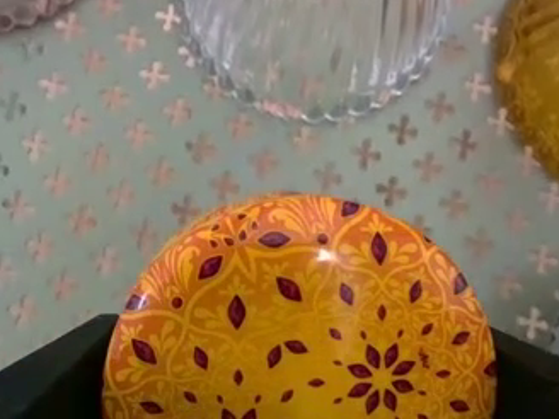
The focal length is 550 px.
So how far is the orange patterned candle near (302, 365) from the surface at (288, 162) (cm)? Number only.
8

How far would I have to move to get from the surface at (63, 278) to the surface at (9, 222) in a straight line (cm)? Number only.
2

the depth at the orange patterned candle near (302, 365) (cm)? Number only.
8

Estimate how far from the lens the surface at (9, 222) is. Use cm. Number only.
14

I'd like the distance from the camera to the surface at (297, 113). Use cm. Number only.
14

Please tell me the depth of the surface at (118, 11) as seen from the camera. Use cm. Number only.
14

what is distance of the surface at (63, 278) to the camera
Use cm. Number only.
14

